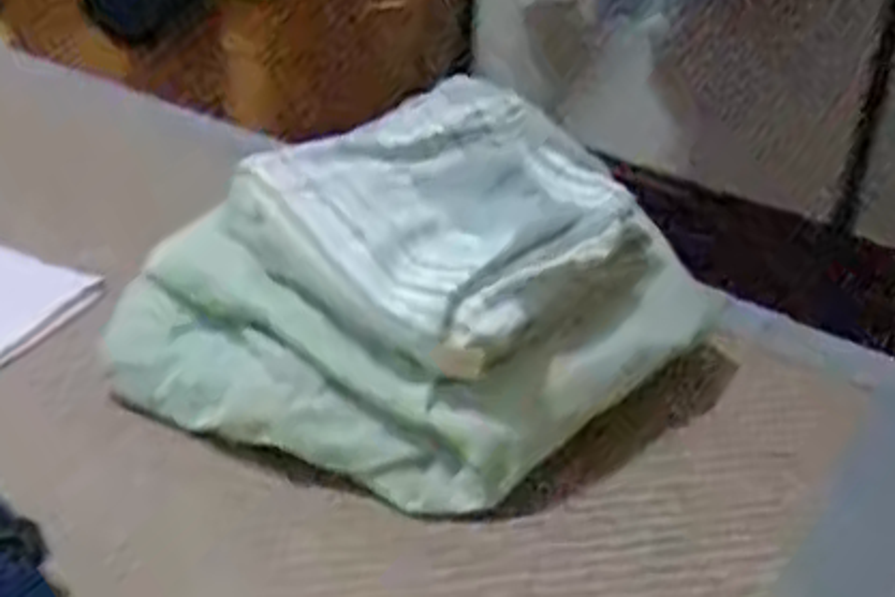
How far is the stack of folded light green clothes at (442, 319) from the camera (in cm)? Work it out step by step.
Edge pixels: (142, 411), (525, 98)
True size ≈ 24.3 cm
Size in the image = √((525 − 142)² + (411 − 98)²) = 495 px
Focal length ≈ 1200 px
Depth = focal length × true size ÷ size in the image = 1200 × 24.3 ÷ 495 = 58.9 cm
